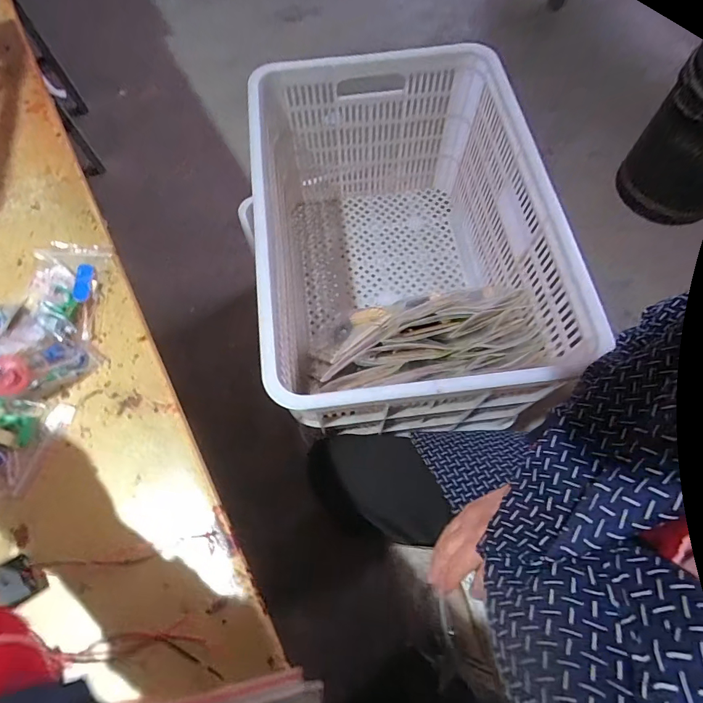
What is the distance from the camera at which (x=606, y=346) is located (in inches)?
19.37

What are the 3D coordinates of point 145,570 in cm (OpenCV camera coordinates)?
(-16.2, 17.2, 32.5)

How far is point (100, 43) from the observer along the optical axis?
4.080 ft

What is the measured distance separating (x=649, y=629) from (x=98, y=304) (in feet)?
1.537

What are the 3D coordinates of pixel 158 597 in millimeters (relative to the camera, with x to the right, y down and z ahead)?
(-149, 189, 319)

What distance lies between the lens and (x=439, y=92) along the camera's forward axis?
2.505 feet

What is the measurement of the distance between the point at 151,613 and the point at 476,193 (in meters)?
0.820

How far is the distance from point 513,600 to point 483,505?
0.179m

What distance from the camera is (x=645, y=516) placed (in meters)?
0.209

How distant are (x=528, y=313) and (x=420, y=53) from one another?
1.550 ft

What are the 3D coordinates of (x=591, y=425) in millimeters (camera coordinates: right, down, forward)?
(169, 52, 291)

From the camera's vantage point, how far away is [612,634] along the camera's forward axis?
0.199 m

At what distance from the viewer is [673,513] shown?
204 mm

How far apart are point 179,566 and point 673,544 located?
1.075ft

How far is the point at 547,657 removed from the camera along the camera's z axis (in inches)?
7.75

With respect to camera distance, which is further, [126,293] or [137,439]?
[126,293]

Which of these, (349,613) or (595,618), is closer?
(595,618)

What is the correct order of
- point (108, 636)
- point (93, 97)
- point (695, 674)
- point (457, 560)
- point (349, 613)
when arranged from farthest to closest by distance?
point (93, 97), point (349, 613), point (457, 560), point (108, 636), point (695, 674)

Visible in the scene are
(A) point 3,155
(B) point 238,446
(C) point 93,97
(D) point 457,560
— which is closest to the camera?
(D) point 457,560

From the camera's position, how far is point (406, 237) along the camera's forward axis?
0.919m

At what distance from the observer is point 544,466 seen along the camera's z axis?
0.966ft

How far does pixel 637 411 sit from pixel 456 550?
0.724 ft

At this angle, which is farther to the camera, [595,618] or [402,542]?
[402,542]
